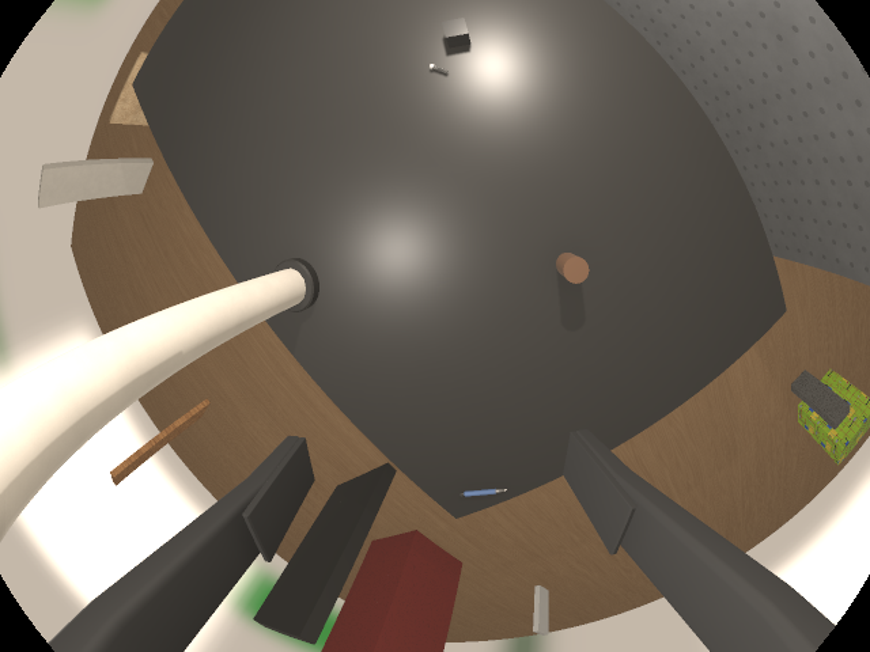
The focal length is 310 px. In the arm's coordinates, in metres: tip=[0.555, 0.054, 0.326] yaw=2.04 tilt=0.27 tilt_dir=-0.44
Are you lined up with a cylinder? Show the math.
Cylinder: at (572, 268)
Spot straight below the gripper: (488, 279)
Gap right in the picture ≈ 0.105 m
Gap up in the picture ≈ 0.028 m
Picture right, in the arm's axes = (cos(yaw), sin(yaw)) = (cos(2.04), sin(2.04)) = (-0.452, 0.892)
Picture up, in the arm's axes = (-sin(yaw), cos(yaw)) = (-0.892, -0.452)
Move = gap right × picture right + gap up × picture up = 0.105 × (-0.452, 0.892) + 0.028 × (-0.892, -0.452) = (-0.072, 0.081) m
Goal = tip + move = (0.555, 0.054) + (-0.072, 0.081) = (0.483, 0.135) m
Length of the move = √((-0.072)² + 0.081²) = 0.108 m
Lined up (within 0.02 m)? 0.108 ≥ 0.02, so no
